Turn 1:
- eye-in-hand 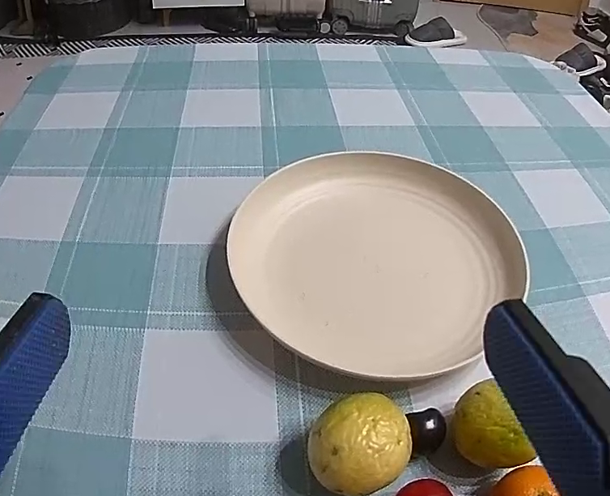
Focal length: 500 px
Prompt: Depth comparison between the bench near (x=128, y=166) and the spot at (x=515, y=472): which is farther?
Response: bench near (x=128, y=166)

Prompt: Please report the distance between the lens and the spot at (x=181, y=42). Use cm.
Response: 159.7

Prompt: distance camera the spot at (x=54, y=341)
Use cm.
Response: 10.2

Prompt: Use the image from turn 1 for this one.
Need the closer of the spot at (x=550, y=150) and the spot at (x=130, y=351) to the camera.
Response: spot at (x=130, y=351)

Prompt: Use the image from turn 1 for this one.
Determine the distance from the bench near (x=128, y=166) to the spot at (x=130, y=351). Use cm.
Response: 18.4

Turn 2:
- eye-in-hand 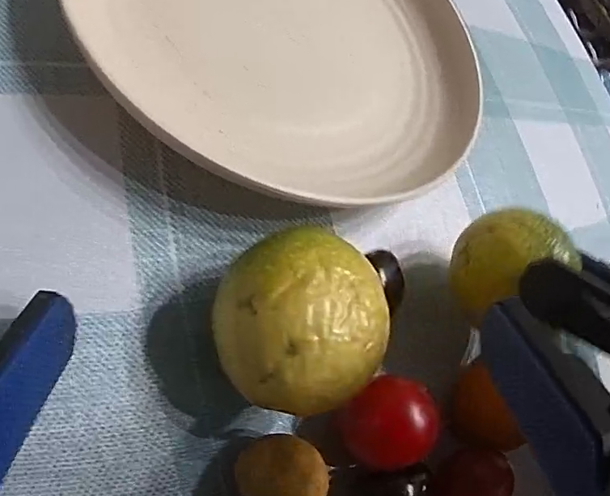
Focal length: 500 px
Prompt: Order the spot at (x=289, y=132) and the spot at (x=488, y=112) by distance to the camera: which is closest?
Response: spot at (x=289, y=132)

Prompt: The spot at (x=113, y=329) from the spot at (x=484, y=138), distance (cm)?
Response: 20.8

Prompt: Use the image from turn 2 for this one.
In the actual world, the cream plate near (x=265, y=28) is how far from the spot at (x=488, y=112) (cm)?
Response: 14.0

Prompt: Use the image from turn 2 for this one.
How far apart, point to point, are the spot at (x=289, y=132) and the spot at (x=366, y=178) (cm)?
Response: 3.5

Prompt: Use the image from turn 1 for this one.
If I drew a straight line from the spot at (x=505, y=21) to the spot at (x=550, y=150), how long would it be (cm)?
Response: 189.2

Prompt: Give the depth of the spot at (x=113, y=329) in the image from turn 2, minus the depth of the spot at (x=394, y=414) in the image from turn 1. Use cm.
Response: -8.5

